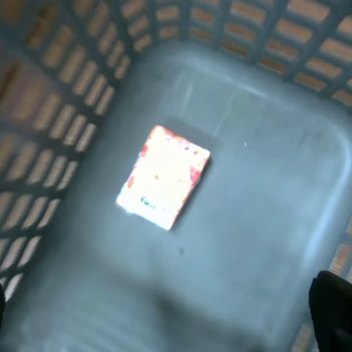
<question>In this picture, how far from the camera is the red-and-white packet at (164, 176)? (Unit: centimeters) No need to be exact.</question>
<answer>approx. 24 cm</answer>
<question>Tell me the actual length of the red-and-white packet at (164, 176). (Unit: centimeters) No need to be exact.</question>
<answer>approx. 7 cm</answer>
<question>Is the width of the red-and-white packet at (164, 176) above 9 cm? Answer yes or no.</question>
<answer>no</answer>
